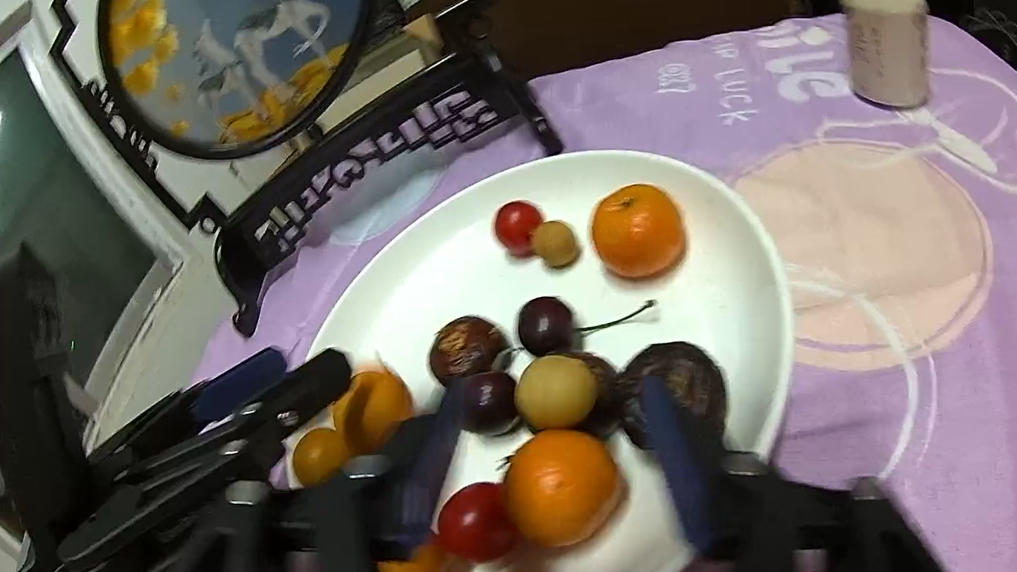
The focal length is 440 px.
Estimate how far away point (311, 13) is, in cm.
27.5
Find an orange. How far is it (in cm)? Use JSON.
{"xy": [636, 223], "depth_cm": 19.1}
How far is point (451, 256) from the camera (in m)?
0.276
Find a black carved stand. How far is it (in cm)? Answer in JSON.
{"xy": [467, 93], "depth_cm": 37.2}
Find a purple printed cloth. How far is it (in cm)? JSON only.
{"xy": [930, 335], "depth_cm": 12.8}
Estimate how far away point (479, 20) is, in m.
0.325
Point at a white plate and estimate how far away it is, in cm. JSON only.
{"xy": [723, 300], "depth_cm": 17.6}
